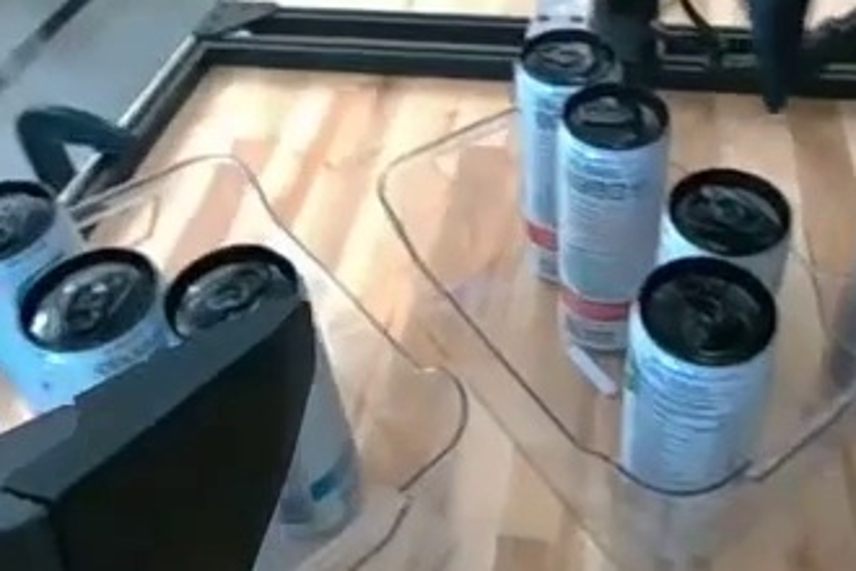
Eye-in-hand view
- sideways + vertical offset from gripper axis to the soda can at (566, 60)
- 0.6 centimetres to the right / 3.3 centimetres down
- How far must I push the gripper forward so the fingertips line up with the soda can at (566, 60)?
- 35.9 centimetres
